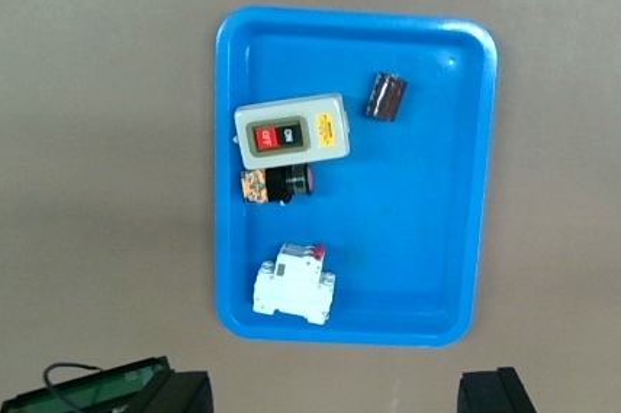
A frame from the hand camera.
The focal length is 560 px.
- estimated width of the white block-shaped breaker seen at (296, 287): 7.8 cm
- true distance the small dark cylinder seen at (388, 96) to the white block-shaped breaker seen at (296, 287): 21.0 cm
